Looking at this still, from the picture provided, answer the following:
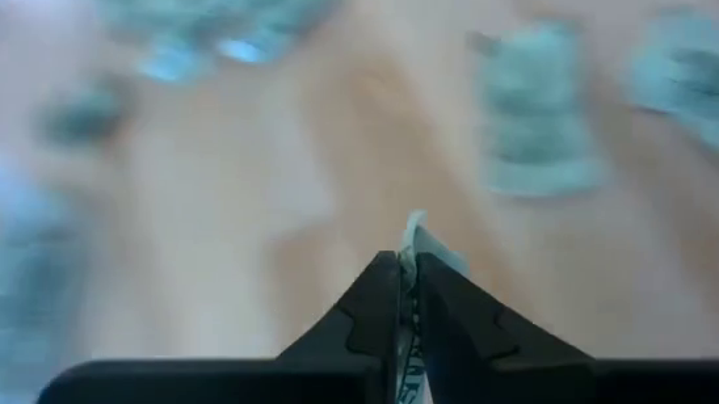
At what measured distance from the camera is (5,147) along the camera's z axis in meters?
0.242

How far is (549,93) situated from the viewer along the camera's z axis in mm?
132

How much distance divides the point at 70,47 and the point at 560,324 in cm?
27.1

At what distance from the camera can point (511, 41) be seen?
0.140 m

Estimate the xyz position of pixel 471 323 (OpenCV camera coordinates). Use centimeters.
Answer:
(1.8, 2.0, 6.8)

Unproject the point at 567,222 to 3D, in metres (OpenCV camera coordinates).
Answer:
(0.063, 0.006, 0.127)

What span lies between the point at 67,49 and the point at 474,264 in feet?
0.797

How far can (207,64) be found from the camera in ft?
0.629

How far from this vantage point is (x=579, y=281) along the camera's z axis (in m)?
0.124

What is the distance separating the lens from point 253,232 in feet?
0.558

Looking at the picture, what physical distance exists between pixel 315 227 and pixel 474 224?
0.058m

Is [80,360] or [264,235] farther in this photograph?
[80,360]

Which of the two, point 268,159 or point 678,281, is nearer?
point 678,281

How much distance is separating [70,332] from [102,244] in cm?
4.4

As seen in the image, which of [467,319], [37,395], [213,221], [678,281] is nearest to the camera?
[467,319]

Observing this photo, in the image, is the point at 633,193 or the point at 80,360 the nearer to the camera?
the point at 633,193

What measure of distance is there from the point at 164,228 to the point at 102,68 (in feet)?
0.321

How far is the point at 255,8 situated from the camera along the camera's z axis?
0.573ft

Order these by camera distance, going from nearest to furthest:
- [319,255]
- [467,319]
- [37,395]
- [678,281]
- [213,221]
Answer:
[467,319] → [678,281] → [319,255] → [213,221] → [37,395]

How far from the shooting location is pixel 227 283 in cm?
17.2

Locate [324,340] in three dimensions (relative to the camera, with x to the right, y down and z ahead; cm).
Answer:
(-0.5, 2.0, 6.3)

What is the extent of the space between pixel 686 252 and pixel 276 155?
0.460 ft

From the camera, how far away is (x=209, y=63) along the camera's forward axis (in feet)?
0.628
